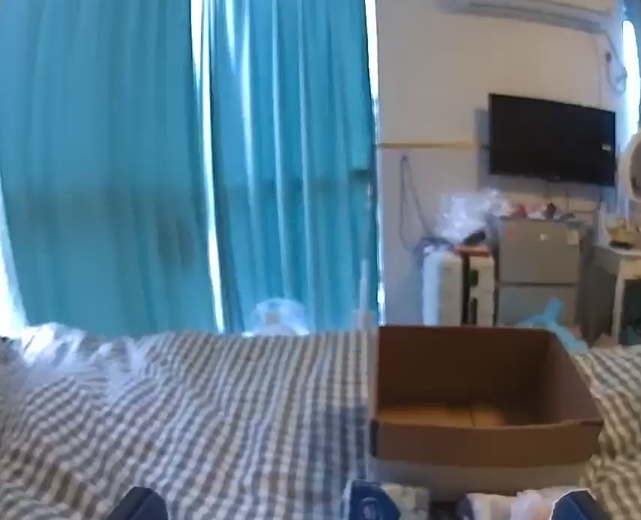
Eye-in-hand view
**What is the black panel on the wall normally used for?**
Watching shows and videos

**How far off is the grey-checked bedspread located at x=180, y=426 from the spot at pixel x=322, y=53? Roughly is fine. Spell it out.**
two hundred twenty-five centimetres

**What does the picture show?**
A bedroom with an open brown box on a checked bed, turquoise curtains behind it and a wall-mounted TV on the right.

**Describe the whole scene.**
An open cardboard box sits on a checked bedspread, with a blue and white pack and some other soft-looking items in front of it. Long turquoise curtains hang on the left, with bright light showing at their edges. On the right, a TV is mounted on a pale wall above a small grey fridge and a white suitcase-like object.

